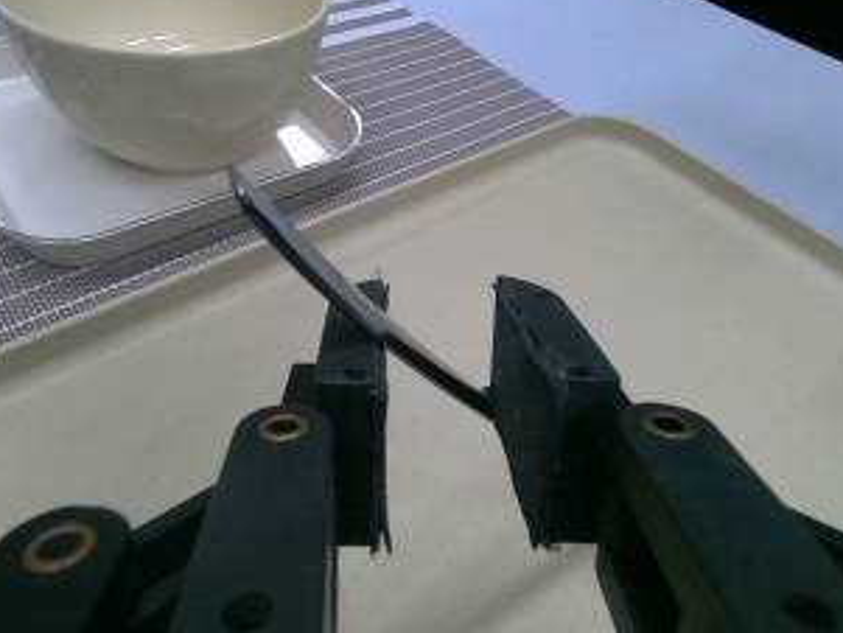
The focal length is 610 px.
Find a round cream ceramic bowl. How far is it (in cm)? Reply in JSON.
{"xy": [214, 51], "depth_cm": 19.1}
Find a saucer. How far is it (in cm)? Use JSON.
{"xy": [82, 205], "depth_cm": 23.1}
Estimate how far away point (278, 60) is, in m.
0.210
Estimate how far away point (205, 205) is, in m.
0.222
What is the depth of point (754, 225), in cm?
27.6
